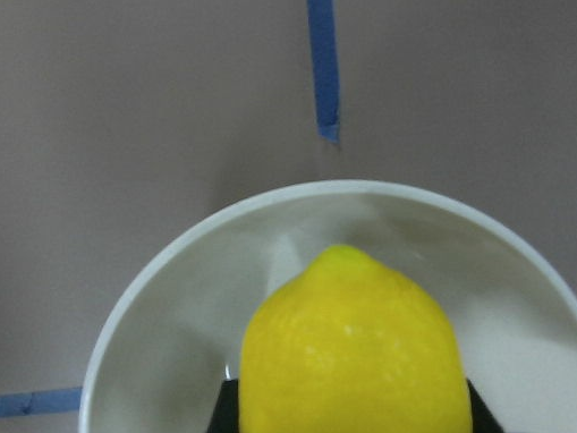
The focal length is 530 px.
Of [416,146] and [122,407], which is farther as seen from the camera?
[416,146]

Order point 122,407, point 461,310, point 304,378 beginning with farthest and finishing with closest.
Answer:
point 461,310 → point 122,407 → point 304,378

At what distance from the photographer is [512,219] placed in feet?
0.679

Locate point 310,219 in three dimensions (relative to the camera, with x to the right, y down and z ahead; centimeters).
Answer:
(0.8, 0.1, 19.3)

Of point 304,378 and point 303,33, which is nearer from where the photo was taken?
point 304,378

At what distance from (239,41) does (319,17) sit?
0.031 meters

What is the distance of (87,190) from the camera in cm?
21.1

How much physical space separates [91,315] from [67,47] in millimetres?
106

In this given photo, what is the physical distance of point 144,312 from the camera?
0.533 feet

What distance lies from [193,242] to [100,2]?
0.361 feet

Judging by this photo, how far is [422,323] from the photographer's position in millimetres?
127

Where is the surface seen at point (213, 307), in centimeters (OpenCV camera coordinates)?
(-2.8, 3.4, 19.6)

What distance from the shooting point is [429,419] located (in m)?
0.116

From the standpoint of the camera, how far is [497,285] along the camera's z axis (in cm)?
18.6

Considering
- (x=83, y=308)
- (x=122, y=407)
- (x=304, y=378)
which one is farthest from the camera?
(x=83, y=308)

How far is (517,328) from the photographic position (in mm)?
183

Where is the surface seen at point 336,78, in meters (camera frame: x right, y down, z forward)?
(0.018, -0.053, 0.202)

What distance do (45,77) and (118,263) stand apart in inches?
3.03

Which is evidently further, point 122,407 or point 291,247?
point 291,247

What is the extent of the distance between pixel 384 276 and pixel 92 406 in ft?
0.307

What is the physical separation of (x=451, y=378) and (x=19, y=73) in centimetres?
18.8

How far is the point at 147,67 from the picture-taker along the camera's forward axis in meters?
0.204

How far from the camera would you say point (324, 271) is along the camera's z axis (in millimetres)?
131
